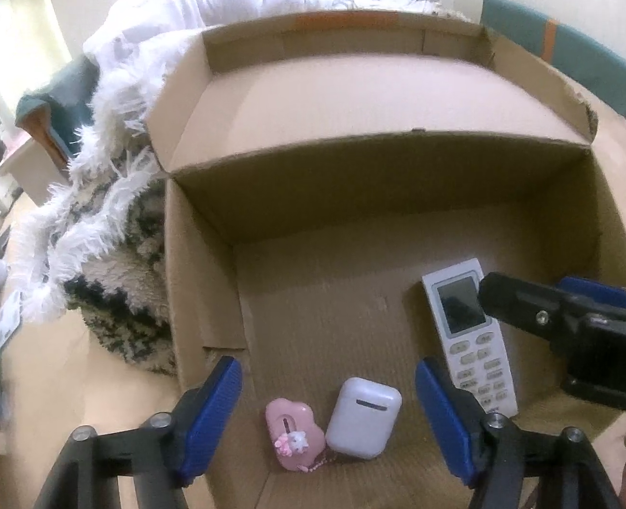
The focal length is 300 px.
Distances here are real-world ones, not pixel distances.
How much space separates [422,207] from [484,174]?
5.7 centimetres

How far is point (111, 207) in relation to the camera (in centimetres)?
18.9

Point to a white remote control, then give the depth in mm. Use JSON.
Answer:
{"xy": [469, 334], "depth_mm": 177}

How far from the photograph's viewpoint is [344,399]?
17.4cm

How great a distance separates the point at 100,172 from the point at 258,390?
24.2 centimetres

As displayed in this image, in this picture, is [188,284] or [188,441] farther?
[188,284]

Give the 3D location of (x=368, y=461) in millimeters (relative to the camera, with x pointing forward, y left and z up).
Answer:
(163, -36, -139)

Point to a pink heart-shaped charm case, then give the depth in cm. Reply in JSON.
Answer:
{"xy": [289, 433], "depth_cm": 16.7}

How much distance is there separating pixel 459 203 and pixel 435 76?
0.344ft

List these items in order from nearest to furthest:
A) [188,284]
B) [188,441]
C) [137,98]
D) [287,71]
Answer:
1. [188,441]
2. [188,284]
3. [137,98]
4. [287,71]

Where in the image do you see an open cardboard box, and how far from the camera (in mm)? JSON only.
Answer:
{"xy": [206, 261], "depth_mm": 159}

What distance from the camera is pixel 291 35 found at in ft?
0.718

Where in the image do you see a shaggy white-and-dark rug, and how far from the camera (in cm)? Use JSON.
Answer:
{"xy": [105, 252], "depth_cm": 18.6}

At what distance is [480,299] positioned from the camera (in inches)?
4.46

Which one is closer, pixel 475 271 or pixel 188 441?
pixel 188 441

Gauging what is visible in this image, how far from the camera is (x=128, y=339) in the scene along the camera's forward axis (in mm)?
207

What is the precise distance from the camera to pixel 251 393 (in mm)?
185

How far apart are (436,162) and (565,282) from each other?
0.122 meters

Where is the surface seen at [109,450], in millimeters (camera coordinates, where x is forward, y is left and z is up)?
(55, 59, -53)

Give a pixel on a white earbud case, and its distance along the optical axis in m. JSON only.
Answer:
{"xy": [363, 418], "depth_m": 0.167}

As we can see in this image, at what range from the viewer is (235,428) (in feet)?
0.455

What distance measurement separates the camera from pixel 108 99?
0.168 metres
